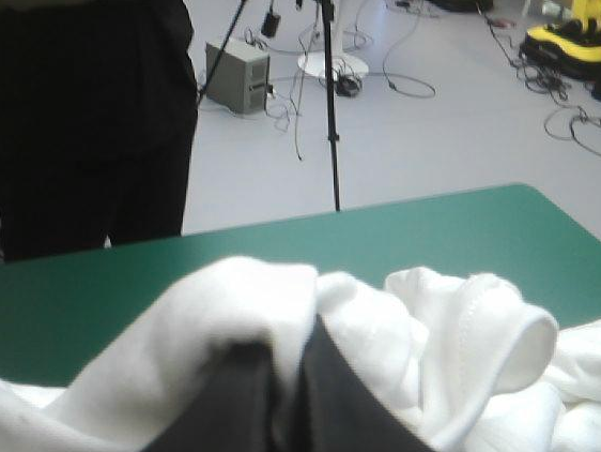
Input: Which of the spot at [360, 16] or the spot at [80, 47] is the shorter distance from the camera?
Output: spot at [80, 47]
Input: depth of the spot at [122, 239]
Give it in centimeters. A rough figure will do. Just the number.
Output: 110
Input: I'd like the distance from the camera to the spot at [205, 355]. Give it in centimeters. A rough figure will do. Just the number.
Output: 10
Input: Along the viewing direction, how far away is the spot at [102, 344] in centimeters? A rough figure will do. Just the number.
Output: 68
Input: How far apart are the spot at [102, 344] and the spot at [122, 239] in real space, point to point in centimeters? A rough figure will do. Just the number.
Output: 45
Input: Seen from the camera, which is farther off, the spot at [57, 100] or the spot at [256, 436]?
Output: spot at [57, 100]
